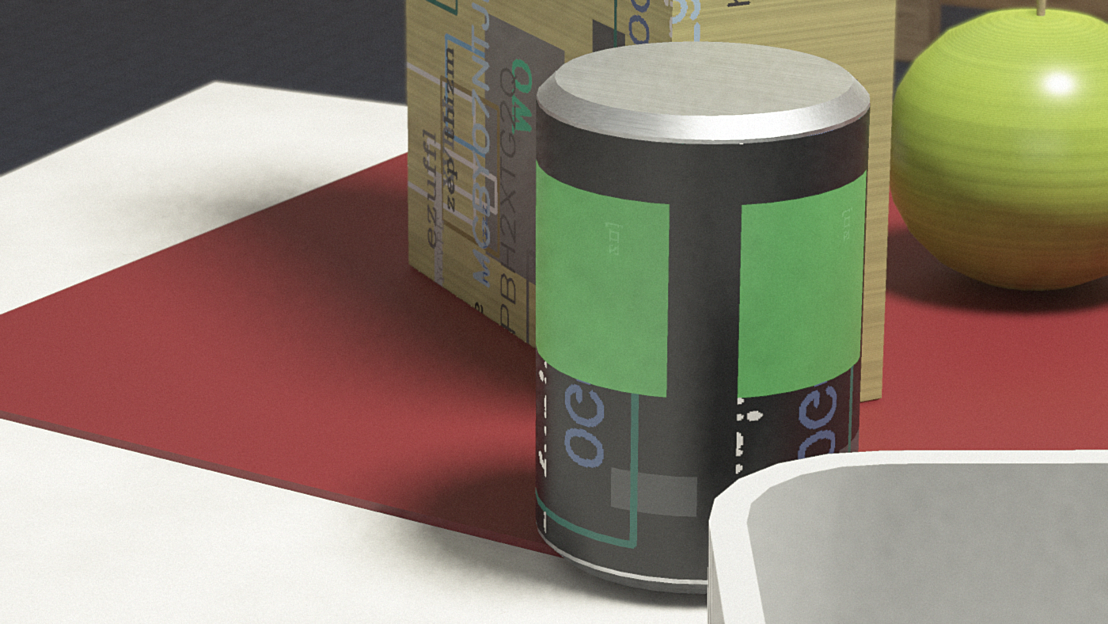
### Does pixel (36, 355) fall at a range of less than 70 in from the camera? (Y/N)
Y

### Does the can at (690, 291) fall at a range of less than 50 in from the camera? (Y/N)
Y

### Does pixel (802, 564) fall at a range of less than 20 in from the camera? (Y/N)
N

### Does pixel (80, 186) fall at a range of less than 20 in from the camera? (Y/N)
N

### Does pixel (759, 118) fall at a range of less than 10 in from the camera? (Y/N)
N

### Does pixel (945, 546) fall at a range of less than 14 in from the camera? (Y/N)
N

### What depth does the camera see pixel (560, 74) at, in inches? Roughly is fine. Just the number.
30

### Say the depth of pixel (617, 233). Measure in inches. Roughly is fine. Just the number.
29

